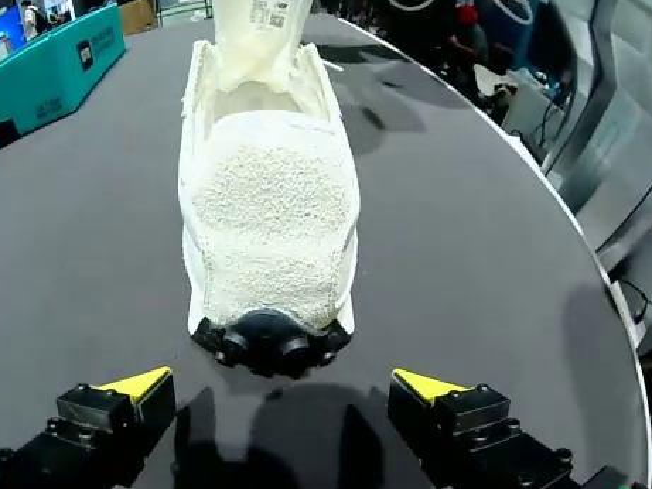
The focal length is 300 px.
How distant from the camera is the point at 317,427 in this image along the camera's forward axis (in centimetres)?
13.4

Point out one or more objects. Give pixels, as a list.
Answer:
- white shoe (270, 198)

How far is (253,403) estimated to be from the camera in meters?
0.14

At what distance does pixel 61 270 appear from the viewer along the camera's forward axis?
0.522 feet

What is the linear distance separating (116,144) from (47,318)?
0.20 metres

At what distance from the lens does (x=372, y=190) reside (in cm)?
24.2

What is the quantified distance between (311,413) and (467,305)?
12.5cm

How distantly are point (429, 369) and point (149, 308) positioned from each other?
0.569 ft

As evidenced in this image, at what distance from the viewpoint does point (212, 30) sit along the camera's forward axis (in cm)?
56.8

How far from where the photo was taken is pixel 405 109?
1.150ft

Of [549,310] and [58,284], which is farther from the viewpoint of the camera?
[549,310]

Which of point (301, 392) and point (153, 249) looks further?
point (153, 249)

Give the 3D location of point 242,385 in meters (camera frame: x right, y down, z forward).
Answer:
(-0.043, 0.074, 0.141)

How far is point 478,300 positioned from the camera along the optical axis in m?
0.19

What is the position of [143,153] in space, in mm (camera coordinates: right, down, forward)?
(-174, -93, 243)

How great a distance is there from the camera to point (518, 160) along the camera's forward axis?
1.102 feet

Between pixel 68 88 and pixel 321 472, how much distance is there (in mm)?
536

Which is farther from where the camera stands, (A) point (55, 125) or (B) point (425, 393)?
(A) point (55, 125)
